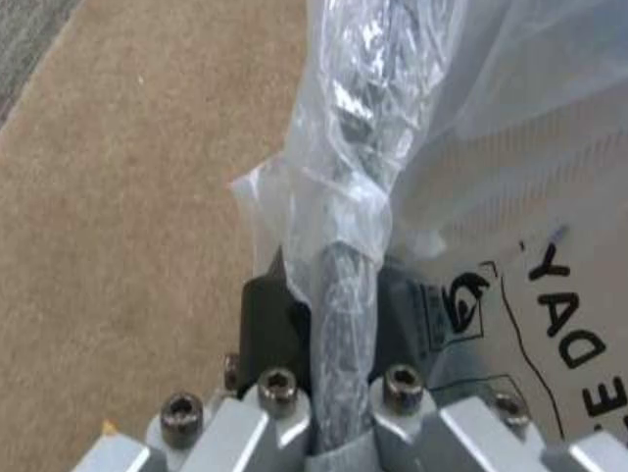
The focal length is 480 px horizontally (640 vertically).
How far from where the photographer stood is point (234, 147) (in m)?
0.501

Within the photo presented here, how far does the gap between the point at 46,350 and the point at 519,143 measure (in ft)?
1.179

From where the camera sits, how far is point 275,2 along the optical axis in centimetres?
59.7

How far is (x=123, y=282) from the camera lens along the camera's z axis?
0.414 m

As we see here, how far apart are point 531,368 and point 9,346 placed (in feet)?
1.232

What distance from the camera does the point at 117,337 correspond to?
39.4 centimetres

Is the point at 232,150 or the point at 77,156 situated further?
the point at 232,150

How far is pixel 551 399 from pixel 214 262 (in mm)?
295

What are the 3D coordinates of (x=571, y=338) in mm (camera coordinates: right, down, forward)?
(121, 36, 237)

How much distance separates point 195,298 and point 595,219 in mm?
312

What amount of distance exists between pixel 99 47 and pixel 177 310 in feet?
0.805

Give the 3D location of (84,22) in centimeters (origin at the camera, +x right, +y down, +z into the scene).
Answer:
(-25.1, -17.6, 51.2)

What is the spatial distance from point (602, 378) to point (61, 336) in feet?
1.229

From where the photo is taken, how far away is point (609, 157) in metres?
0.215

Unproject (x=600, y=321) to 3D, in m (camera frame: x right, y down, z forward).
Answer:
(0.129, 0.030, 0.230)

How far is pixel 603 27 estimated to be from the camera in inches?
7.73

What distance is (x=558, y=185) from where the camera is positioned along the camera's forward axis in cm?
22.7

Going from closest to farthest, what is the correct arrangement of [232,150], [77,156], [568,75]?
[568,75] → [77,156] → [232,150]

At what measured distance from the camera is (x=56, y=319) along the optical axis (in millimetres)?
385

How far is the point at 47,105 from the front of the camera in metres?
0.462

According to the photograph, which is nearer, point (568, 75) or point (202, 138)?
point (568, 75)

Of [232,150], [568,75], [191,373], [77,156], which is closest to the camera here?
[568,75]

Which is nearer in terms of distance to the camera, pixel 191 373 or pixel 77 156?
pixel 191 373
